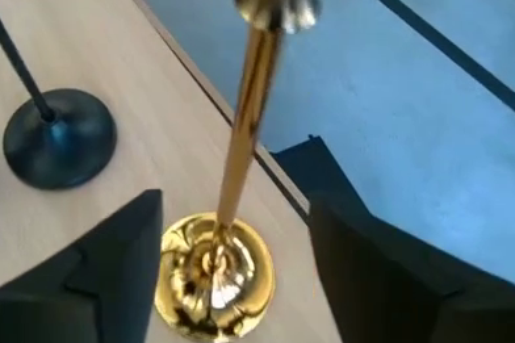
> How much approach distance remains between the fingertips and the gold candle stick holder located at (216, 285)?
0.083 meters.
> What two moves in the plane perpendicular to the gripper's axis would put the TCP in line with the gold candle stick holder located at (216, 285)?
Left by 0.003 meters, then down by 0.092 meters.
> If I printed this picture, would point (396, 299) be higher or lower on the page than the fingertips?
Lower.
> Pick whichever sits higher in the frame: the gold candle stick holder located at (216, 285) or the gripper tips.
The gripper tips.
